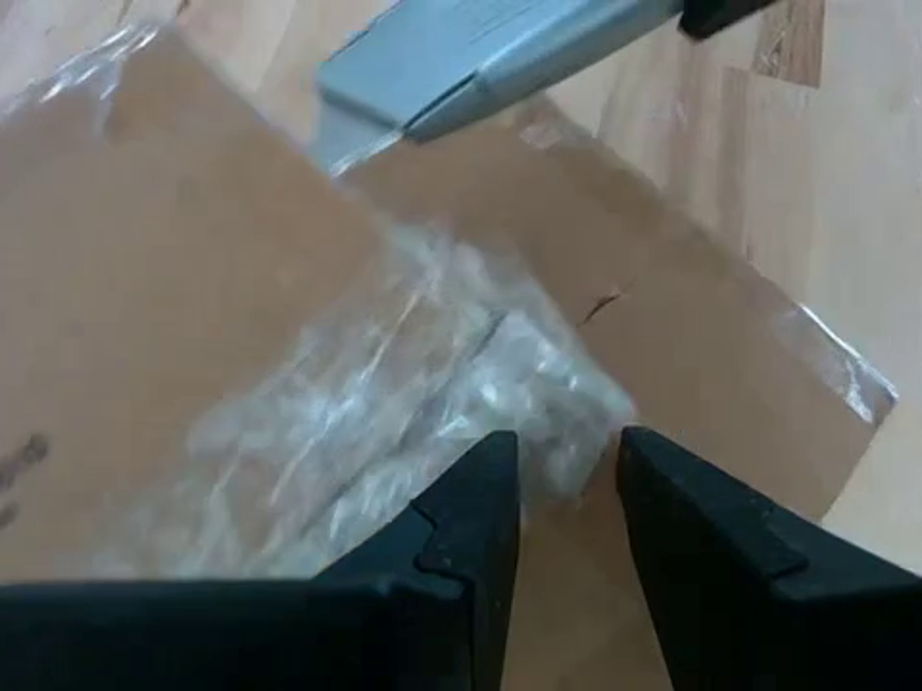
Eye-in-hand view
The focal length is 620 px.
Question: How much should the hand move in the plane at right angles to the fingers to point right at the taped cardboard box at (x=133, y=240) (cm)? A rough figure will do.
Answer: left by 8 centimeters; up by 4 centimeters

